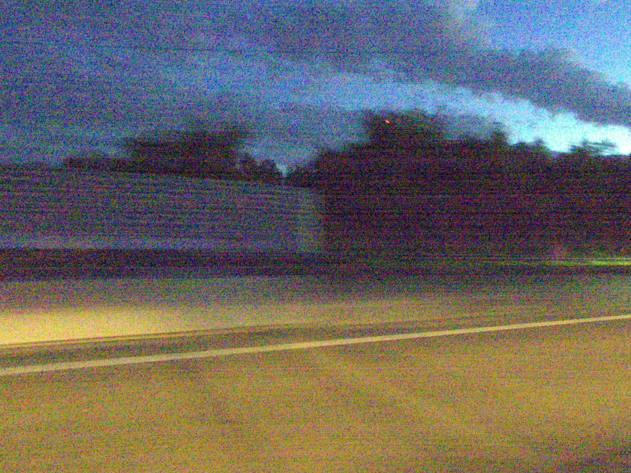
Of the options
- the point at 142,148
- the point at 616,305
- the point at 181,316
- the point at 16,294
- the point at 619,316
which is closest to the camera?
the point at 16,294

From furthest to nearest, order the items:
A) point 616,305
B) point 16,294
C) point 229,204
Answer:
point 229,204 → point 616,305 → point 16,294

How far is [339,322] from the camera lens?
8508 mm

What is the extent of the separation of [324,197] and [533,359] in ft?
111

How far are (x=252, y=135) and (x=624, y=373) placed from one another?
31.5 m

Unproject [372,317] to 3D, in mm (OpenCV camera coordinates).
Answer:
(1039, 1426, 8805)

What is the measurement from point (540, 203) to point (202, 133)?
30895 mm

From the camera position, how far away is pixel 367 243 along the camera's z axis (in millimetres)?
35004

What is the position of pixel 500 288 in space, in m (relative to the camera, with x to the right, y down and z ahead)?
(4.07, 1.10, 10.37)

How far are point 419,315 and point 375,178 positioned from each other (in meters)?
29.3

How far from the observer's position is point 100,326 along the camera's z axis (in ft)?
23.2

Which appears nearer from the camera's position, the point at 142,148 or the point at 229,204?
the point at 229,204

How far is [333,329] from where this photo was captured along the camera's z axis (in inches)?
325

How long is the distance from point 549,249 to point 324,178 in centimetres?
2197

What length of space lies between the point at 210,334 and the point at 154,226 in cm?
1964

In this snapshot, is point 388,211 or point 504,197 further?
point 504,197

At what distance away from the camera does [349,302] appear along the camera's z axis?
28.8ft

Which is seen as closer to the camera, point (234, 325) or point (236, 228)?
point (234, 325)

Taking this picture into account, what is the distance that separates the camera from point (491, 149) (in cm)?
3887

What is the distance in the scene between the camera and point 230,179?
3318 centimetres

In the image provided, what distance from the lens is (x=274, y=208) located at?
2849 cm

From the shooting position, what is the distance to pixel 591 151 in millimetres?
55467

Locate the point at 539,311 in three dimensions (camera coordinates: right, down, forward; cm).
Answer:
(511, 164, 1061)
